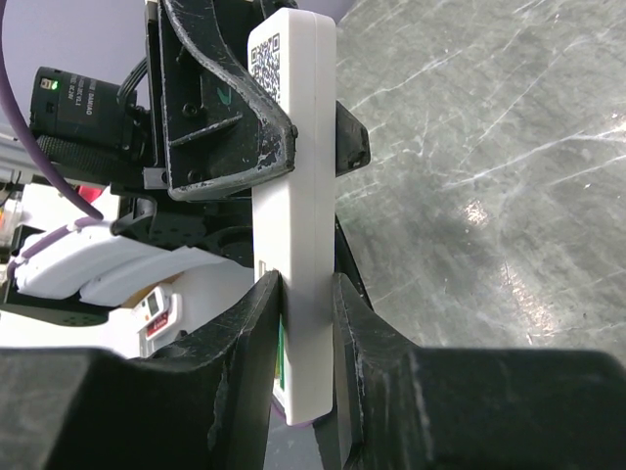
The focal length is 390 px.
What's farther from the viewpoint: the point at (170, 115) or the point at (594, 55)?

The point at (594, 55)

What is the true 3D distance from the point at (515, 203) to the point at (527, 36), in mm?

Approx. 142 mm

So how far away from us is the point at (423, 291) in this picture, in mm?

Approx. 341 mm

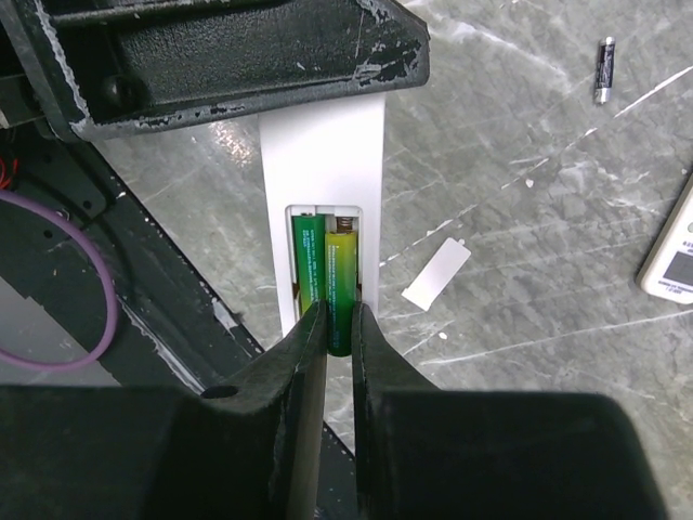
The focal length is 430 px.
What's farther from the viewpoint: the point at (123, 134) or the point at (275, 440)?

The point at (123, 134)

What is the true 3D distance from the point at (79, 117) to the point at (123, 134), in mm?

Approx. 9 mm

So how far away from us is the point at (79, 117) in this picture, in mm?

Approx. 92 mm

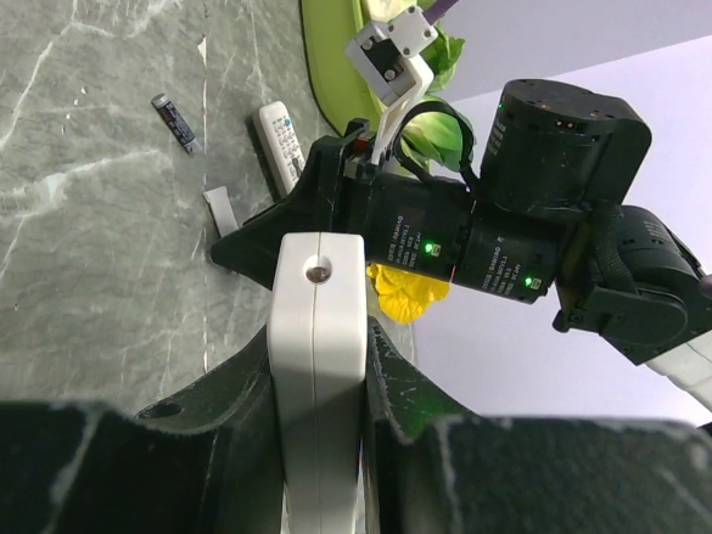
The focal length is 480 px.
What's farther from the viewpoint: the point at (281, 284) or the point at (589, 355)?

The point at (589, 355)

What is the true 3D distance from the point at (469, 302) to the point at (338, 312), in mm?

Approx. 817 mm

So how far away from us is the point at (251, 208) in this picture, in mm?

Approx. 389 mm

